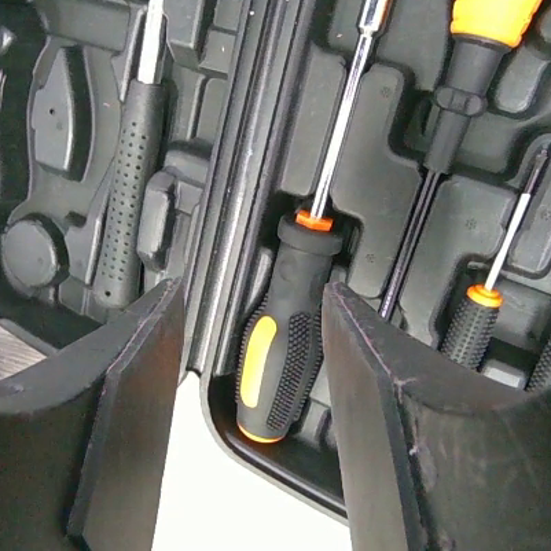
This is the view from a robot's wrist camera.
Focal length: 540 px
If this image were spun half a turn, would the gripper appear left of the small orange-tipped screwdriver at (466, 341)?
no

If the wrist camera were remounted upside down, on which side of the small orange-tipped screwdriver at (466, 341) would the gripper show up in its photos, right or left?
right

